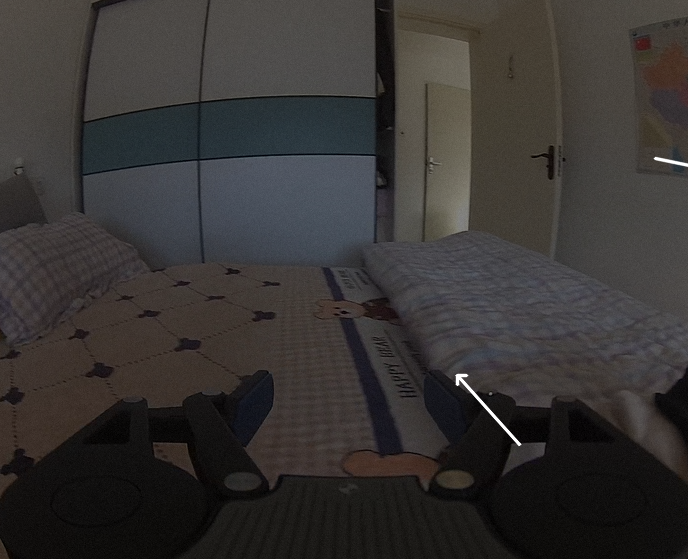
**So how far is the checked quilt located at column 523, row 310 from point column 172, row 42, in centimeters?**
192.1 cm

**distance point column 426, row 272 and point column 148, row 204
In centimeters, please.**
144.2 cm

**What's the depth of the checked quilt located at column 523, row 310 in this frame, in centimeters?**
64.9 cm

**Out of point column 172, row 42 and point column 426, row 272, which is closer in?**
point column 426, row 272

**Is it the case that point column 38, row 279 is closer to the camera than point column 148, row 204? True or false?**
true

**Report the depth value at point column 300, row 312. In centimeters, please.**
85.8 cm

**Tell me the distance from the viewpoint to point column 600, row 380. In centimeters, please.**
36.6 cm

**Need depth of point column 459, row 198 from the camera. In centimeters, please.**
359.4 cm

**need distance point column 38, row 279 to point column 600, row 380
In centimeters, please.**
117.6 cm

